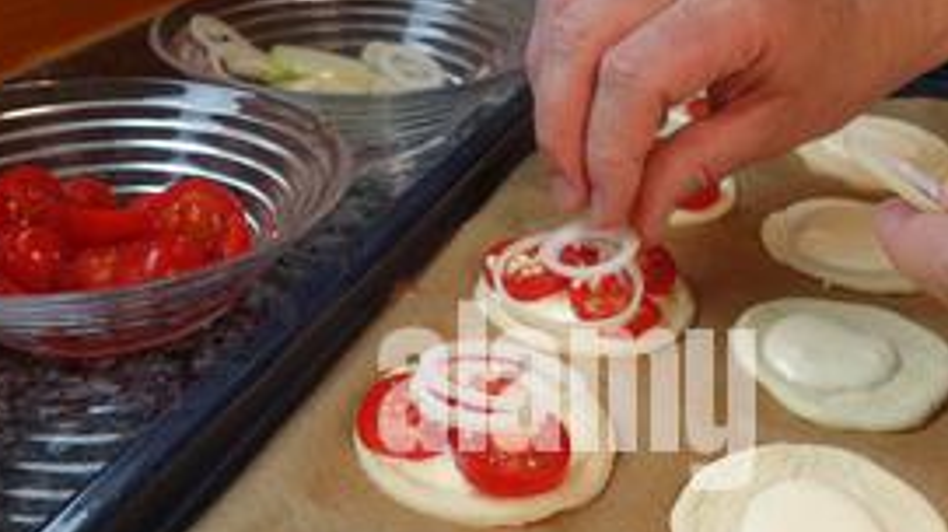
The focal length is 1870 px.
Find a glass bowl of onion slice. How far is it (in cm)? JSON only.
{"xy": [351, 54], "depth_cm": 82.3}
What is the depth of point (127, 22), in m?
0.81
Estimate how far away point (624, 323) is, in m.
0.65
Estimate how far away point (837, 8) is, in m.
0.62
